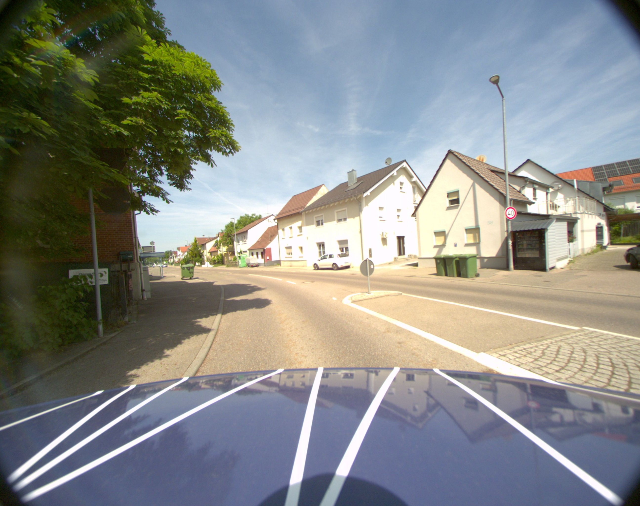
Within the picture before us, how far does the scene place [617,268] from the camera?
32.5 feet

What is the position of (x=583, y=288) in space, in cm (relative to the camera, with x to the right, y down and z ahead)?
(858, 107, 735)

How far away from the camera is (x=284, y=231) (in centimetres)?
2920

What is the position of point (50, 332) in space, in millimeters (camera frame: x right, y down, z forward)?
(-4698, 1330, 3894)

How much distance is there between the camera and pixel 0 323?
360 cm

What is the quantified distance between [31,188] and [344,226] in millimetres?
18216

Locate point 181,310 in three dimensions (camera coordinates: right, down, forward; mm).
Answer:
(-4744, 1861, 7616)

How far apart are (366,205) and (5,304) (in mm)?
18112

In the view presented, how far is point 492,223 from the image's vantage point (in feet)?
39.4

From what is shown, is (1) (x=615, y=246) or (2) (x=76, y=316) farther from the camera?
(1) (x=615, y=246)

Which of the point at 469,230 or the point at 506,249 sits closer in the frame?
the point at 506,249

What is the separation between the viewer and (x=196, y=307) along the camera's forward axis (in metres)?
8.16

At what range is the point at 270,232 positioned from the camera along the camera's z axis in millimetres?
38058

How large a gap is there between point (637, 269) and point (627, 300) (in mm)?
6211

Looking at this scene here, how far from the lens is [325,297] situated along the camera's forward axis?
8.91m

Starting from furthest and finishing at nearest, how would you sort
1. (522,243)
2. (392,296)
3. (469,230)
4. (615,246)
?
(615,246) → (469,230) → (522,243) → (392,296)

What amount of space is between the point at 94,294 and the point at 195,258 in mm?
65143

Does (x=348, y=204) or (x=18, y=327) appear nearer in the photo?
(x=18, y=327)

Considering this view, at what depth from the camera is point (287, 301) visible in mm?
8503

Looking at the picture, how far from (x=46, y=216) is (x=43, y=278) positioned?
1785 mm

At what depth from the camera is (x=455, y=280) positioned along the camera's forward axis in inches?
415

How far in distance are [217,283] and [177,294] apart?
5.17 meters

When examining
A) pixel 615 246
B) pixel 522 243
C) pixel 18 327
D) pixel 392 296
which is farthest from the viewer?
pixel 615 246
